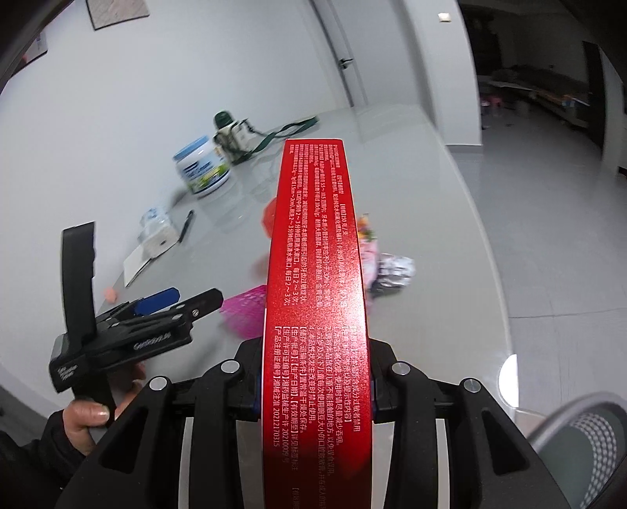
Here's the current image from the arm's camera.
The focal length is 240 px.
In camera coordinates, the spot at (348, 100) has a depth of 200 centimetres.
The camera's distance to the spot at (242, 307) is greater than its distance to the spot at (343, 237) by 15 centimetres.
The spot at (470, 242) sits 25 centimetres from the camera.
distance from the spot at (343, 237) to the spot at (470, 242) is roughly 23 centimetres
